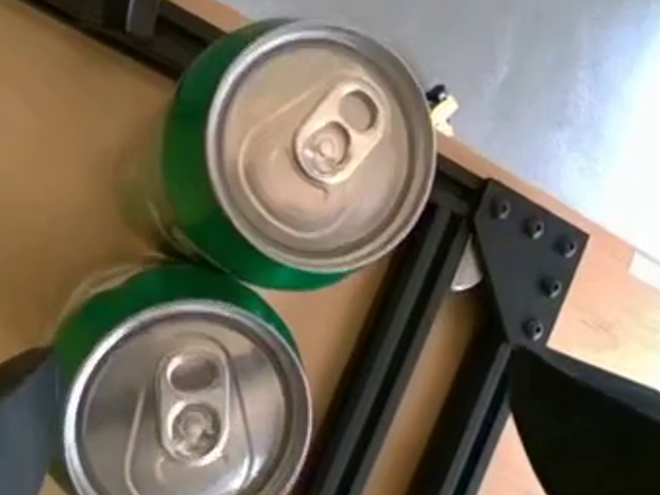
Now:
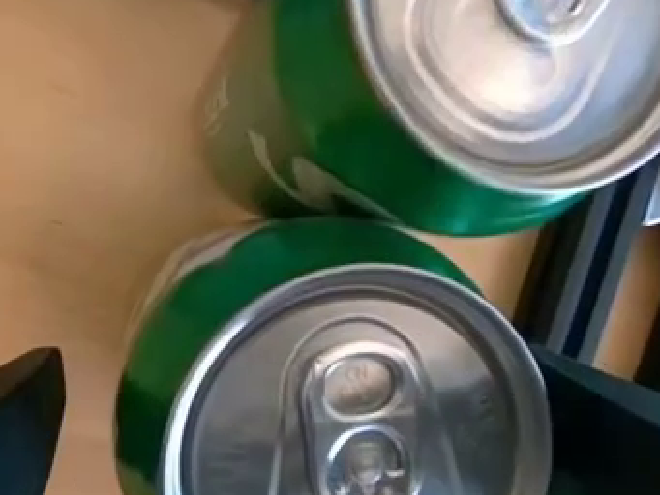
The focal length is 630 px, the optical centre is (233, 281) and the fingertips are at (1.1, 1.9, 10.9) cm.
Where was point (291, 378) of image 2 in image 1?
[151, 367]
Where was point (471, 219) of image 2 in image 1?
[276, 280]
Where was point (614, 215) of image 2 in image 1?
[430, 278]
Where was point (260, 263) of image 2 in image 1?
[141, 292]
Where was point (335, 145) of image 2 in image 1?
[195, 227]
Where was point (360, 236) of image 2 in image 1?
[208, 283]
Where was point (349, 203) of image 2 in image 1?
[205, 260]
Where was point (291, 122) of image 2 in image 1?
[171, 205]
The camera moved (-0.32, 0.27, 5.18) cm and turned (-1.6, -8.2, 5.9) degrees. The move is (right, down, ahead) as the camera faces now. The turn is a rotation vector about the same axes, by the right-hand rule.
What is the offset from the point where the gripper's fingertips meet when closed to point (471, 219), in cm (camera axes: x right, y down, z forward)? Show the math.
In image 1: (276, 280)
Lens distortion: small
With the camera's turn undone = (276, 280) rotated by (1.6, 8.2, -5.9) degrees = (367, 253)
Disparity in x = 367 − 471 = -104 px
Pixels from centre = 367 − 233 = 134 px
Depth = (focal length × move right − pixels from centre × move ahead) ÷ disparity = (630 × (-0.32) − 134 × 5.18) ÷ (-104) = (-201.6 − 694.12) ÷ (-104) = -895.72 ÷ (-104) = 8.6 cm
Right of the camera = (x − centre x) × depth ÷ focal length = (471 − 233) × 8.6 ÷ 630 = 3.2 cm
Down from the camera = (y − centre y) × depth ÷ focal length = (219 − 281) × 8.6 ÷ 630 = -0.8 cm
From the fingertips = (right, down, depth) − fingertips = (3.2, -0.8, 8.6) − (1.1, 1.9, 10.9) = (2.1, -2.7, -2.3) cm
Between the fingers? no
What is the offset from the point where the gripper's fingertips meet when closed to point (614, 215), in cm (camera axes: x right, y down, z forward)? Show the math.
In image 1: (430, 278)
Lens distortion: small
With the camera's turn undone = (430, 278) rotated by (1.6, 8.2, -5.9) degrees = (532, 233)
Disparity in x = 532 − 614 = -82 px
Pixels from centre = 532 − 233 = 299 px
Depth = (focal length × move right − pixels from centre × move ahead) ÷ disparity = (630 × (-0.32) − 299 × 5.18) ÷ (-82) = (-201.6 − 1548.82) ÷ (-82) = -1750.42 ÷ (-82) = 21.3 cm
Right of the camera = (x − centre x) × depth ÷ focal length = (614 − 233) × 21.3 ÷ 630 = 12.9 cm
Down from the camera = (y − centre y) × depth ÷ focal length = (215 − 281) × 21.3 ÷ 630 = -2.2 cm
From the fingertips = (right, down, depth) − fingertips = (12.9, -2.2, 21.3) − (1.1, 1.9, 10.9) = (11.8, -4.1, 10.4) cm
Between the fingers? no
